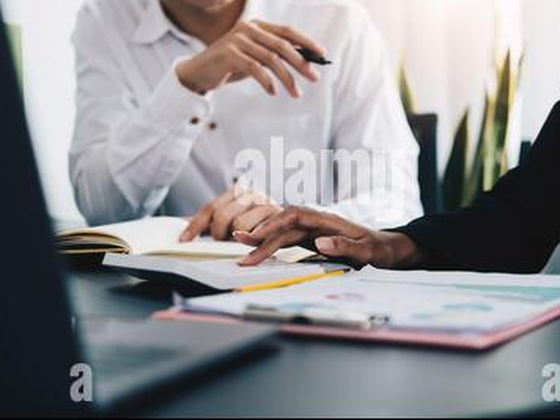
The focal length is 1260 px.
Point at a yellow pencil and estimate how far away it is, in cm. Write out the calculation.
Pixel: (288, 282)
Endpoints: (235, 291), (346, 271)
Apparent span = √((346 - 235)² + (291 - 271)²) = 113 px
True span ≈ 9.3 cm
Depth = focal length × true span / apparent span = 1260 × 9.3 / 113 = 103.7 cm
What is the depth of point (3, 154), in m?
0.584
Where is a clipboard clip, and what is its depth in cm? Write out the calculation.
Pixel: (315, 316)
Endpoints: (243, 313), (387, 321)
Apparent span = √((387 - 243)² + (321 - 313)²) = 144 px
True span ≈ 9.9 cm
Depth = focal length × true span / apparent span = 1260 × 9.9 / 144 = 86.6 cm
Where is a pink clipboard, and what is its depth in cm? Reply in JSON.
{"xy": [405, 335], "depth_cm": 83.1}
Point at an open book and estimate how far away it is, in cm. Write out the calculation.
Pixel: (161, 243)
Endpoints: (57, 236), (315, 255)
Apparent span = √((315 - 57)² + (255 - 236)²) = 259 px
True span ≈ 25.8 cm
Depth = focal length × true span / apparent span = 1260 × 25.8 / 259 = 125.5 cm
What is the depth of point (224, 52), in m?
1.610
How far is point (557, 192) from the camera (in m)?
1.299
